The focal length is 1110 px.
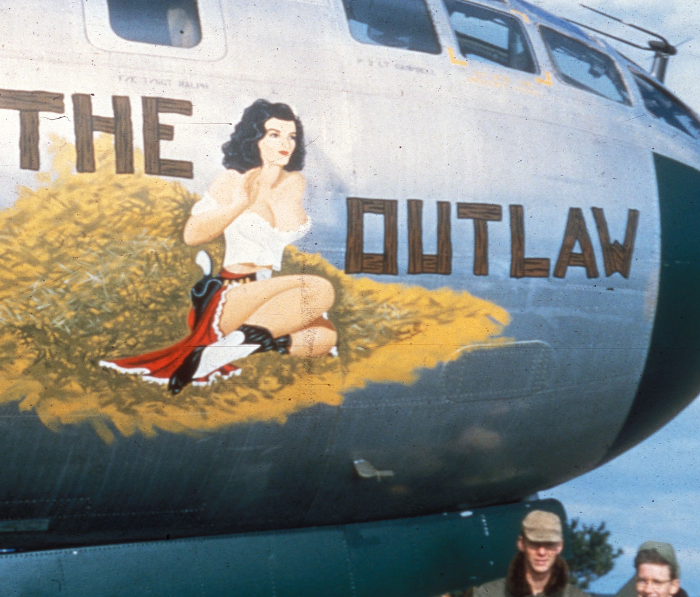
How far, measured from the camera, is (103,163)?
21.9 ft

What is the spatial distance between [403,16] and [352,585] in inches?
160

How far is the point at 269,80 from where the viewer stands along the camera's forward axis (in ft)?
23.6

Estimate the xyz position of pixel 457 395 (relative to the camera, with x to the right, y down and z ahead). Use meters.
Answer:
(0.75, 0.68, 7.76)

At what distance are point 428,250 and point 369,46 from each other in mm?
1466

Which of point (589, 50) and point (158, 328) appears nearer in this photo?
point (158, 328)

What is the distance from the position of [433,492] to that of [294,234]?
2383 millimetres

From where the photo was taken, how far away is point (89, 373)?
677 centimetres

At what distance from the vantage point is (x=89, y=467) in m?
6.99

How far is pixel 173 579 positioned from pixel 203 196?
8.37 feet

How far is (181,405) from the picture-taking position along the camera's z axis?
6996mm

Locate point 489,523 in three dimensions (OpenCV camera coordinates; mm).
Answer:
(1089, 1755, 8626)

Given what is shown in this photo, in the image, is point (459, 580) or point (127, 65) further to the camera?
point (459, 580)

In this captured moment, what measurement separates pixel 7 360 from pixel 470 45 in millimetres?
3933

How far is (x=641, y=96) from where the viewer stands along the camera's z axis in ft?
29.4

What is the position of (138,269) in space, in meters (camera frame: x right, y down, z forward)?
(-1.30, -0.18, 6.79)

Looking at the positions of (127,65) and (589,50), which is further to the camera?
(589,50)

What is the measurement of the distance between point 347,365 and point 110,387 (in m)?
1.55

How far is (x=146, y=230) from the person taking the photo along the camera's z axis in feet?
22.3

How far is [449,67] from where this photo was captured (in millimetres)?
7821

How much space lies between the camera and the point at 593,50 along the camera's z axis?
29.5ft
